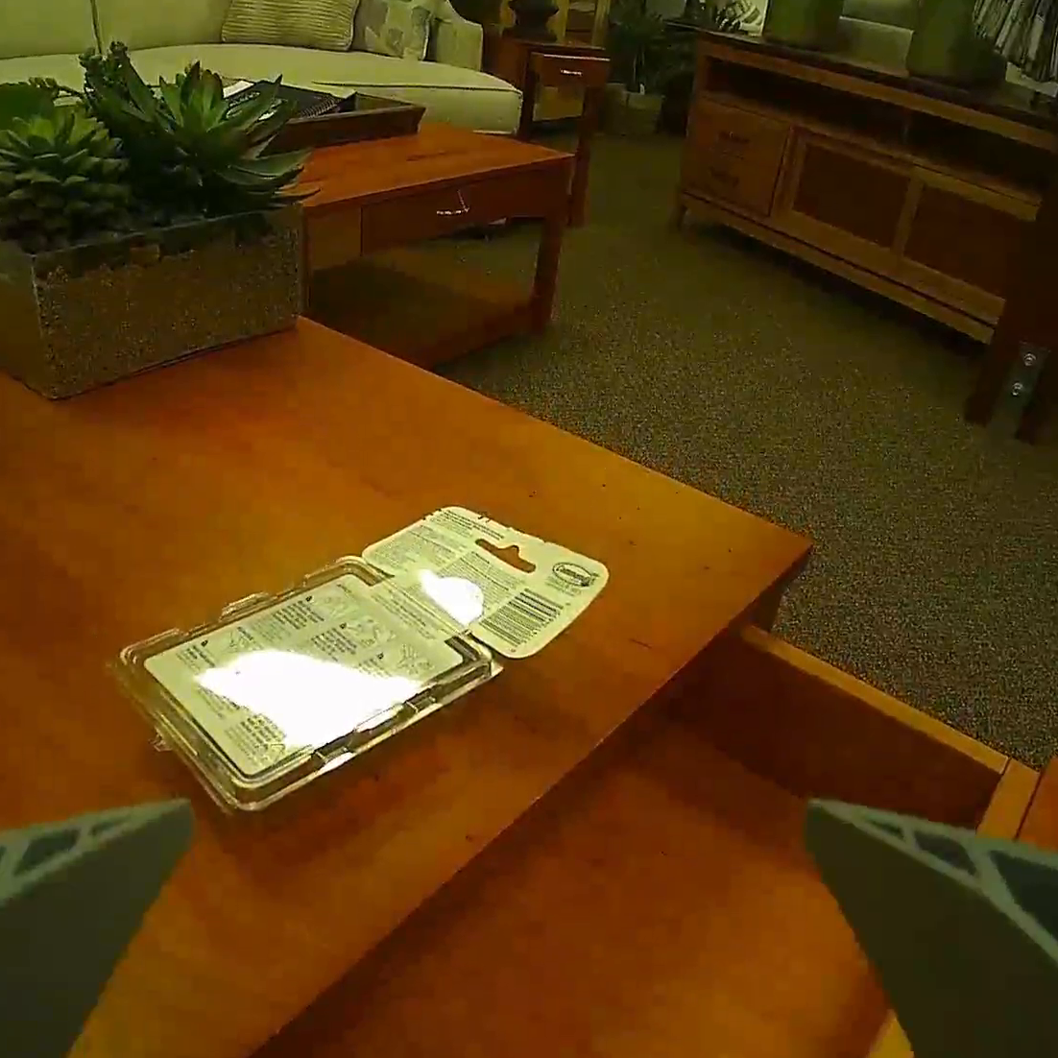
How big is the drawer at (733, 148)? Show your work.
True span ≈ 30.5 cm
Edges: (720, 201), (744, 110)
Span in pixels = √((744 - 720)² + (201 - 110)²) = 94 px
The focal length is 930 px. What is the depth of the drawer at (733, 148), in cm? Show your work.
Distance = focal length × true span / span in pixels = 930 × 30.5 / 94 = 301.8 cm
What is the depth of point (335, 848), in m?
0.302
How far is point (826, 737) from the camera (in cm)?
45.2
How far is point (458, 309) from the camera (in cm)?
219.8
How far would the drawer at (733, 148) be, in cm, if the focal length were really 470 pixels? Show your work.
Distance = focal length × true span / span in pixels = 470 × 30.5 / 94 = 152.5 cm
